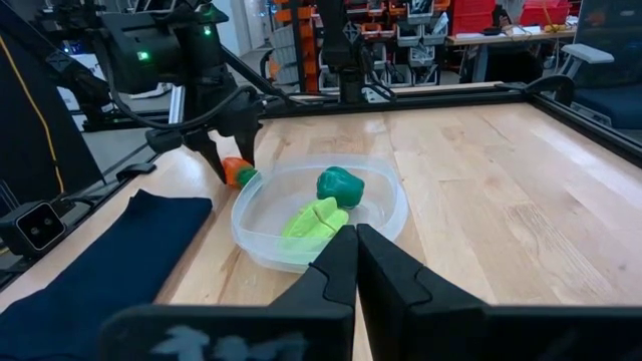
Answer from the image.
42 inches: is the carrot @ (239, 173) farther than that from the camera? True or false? false
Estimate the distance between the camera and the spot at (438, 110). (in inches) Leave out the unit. 28.6
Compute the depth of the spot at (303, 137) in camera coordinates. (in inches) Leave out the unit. 25.3
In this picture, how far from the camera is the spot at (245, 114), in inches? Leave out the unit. 15.6
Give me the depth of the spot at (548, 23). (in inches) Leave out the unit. 94.3
